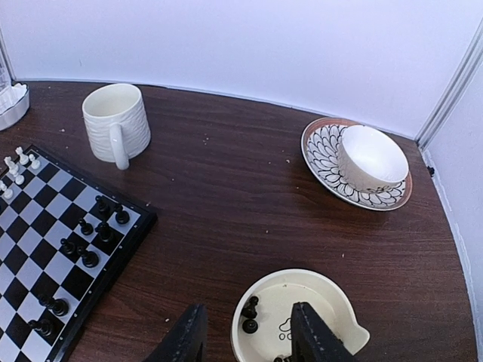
Prompt: Depth estimate for the board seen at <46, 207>, please.
[A] 8.8 centimeters
[B] 15.4 centimeters
[C] 27.0 centimeters
Response: C

Prompt: Depth estimate for the black pawn seen at <121, 214>, please.
[A] 27.7 centimeters
[B] 57.1 centimeters
[C] 242.8 centimeters
[D] 117.7 centimeters
Response: A

Prompt: Depth estimate for the cup seen at <116, 128>, please.
[A] 29.8 centimeters
[B] 136.6 centimeters
[C] 63.8 centimeters
Response: A

Prompt: Depth estimate for the small bowl seen at <284, 288>, please.
[A] 6.4 centimeters
[B] 26.3 centimeters
[C] 13.0 centimeters
[D] 53.5 centimeters
Response: B

